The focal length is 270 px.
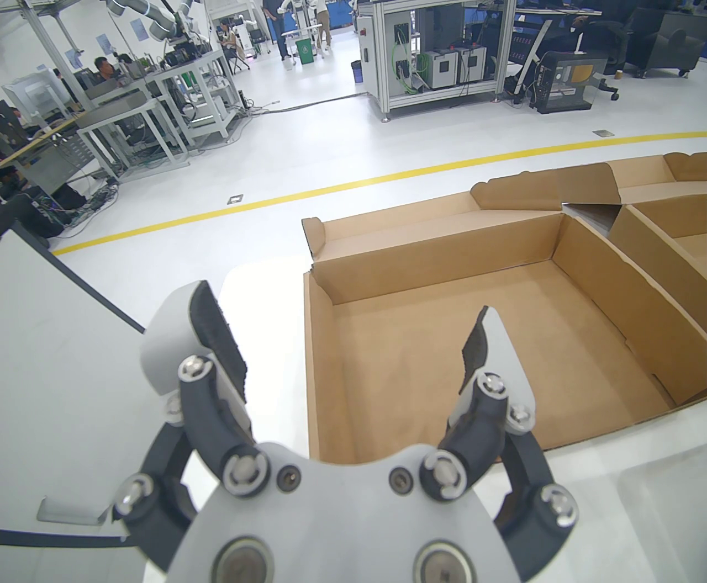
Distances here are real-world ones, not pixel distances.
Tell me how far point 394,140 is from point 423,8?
141.3 centimetres

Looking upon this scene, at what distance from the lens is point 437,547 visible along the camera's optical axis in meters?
0.048

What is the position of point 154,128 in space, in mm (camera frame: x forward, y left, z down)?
(2822, 2130, -1876)

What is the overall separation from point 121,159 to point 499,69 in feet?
14.878

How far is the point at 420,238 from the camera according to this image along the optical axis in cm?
31.9

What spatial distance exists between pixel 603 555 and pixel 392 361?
0.717 ft

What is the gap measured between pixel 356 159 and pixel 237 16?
485.0 cm

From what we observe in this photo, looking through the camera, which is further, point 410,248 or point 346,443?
point 410,248

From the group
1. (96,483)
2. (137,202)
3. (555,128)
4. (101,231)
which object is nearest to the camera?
(96,483)

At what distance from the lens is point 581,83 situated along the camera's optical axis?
220.2 cm

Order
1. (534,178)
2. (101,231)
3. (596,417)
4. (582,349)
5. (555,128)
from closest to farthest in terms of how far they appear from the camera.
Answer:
(596,417) < (582,349) < (534,178) < (555,128) < (101,231)

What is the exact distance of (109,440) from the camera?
425mm

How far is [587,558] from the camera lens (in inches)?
6.33

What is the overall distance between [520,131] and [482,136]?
0.323 meters

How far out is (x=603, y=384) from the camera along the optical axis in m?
0.230

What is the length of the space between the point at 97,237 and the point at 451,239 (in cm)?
308.6

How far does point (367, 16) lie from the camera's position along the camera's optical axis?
2239 mm

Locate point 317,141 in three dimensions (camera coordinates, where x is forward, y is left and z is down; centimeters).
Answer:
(273.0, 28.0, -161.6)

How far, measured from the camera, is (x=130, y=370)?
0.496 metres

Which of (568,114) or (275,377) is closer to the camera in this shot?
(275,377)

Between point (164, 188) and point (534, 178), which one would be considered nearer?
point (534, 178)

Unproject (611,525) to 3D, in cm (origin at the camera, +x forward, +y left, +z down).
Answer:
(16.9, -20.0, 17.2)

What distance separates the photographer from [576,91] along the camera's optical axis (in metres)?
2.237
